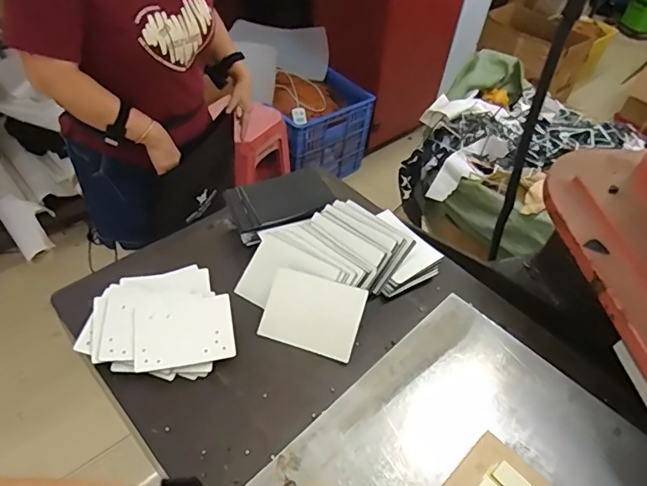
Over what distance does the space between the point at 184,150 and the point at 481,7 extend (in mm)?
1863

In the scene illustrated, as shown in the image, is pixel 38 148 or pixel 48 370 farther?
pixel 38 148

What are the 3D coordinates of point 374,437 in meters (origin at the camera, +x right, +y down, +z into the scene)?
(0.048, 0.180, 0.441)

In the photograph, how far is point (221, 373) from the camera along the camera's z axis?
1.651 feet

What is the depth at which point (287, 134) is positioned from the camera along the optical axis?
189.7 cm

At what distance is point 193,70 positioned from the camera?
1033 mm

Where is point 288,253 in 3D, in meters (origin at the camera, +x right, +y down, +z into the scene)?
(-0.041, 0.013, 0.567)

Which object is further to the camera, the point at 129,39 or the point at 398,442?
the point at 129,39

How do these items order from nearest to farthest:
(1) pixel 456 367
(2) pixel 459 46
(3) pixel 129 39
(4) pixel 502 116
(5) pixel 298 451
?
(5) pixel 298 451
(1) pixel 456 367
(3) pixel 129 39
(4) pixel 502 116
(2) pixel 459 46

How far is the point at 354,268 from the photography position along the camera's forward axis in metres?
0.55

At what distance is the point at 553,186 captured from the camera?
0.57 m

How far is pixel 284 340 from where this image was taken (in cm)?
53.3

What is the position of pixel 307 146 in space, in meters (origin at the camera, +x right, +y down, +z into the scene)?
(-0.068, -0.402, 1.999)

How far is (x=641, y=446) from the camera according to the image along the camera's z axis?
459 millimetres

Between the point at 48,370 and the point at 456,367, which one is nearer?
the point at 456,367

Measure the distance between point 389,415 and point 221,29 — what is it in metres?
1.14

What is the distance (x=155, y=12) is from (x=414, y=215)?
0.83m

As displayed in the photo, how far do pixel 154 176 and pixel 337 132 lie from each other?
3.671ft

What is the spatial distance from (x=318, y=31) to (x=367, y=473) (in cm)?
213.9

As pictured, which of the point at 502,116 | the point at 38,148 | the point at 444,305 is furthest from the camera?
the point at 38,148

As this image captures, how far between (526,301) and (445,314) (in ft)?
0.84

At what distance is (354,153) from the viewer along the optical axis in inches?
89.89

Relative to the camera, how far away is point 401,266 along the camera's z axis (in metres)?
0.60
